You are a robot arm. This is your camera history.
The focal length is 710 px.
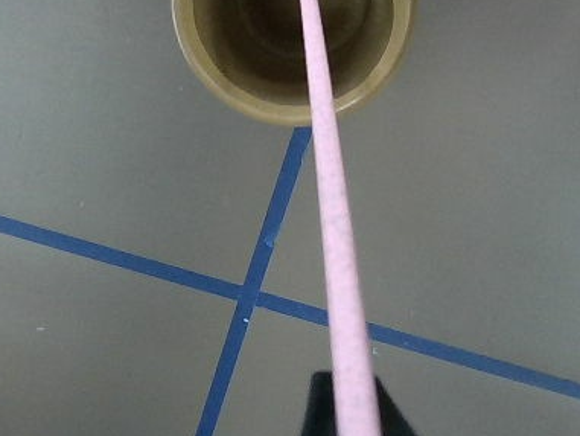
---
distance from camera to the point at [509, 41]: 14.0 in
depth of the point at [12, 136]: 15.2 in
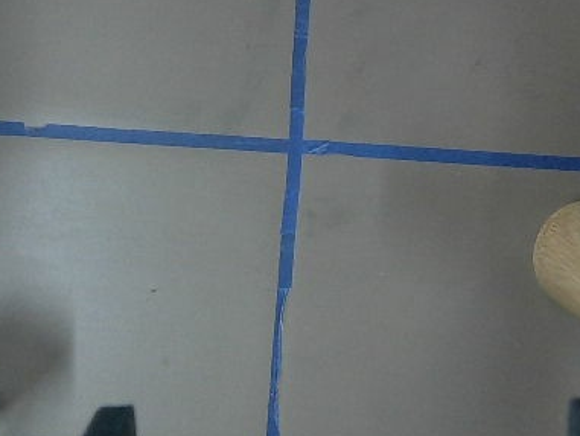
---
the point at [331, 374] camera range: 20.7 in
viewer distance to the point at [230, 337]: 20.5 in
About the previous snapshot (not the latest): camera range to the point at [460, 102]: 14.5 in
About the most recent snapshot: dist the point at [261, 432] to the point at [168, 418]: 2.7 in
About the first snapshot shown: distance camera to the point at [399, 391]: 17.0 in
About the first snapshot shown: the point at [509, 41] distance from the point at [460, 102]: 1.5 in
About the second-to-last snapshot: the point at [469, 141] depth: 14.8 in
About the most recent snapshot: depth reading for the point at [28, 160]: 19.7 in
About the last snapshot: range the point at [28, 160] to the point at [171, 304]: 5.6 in
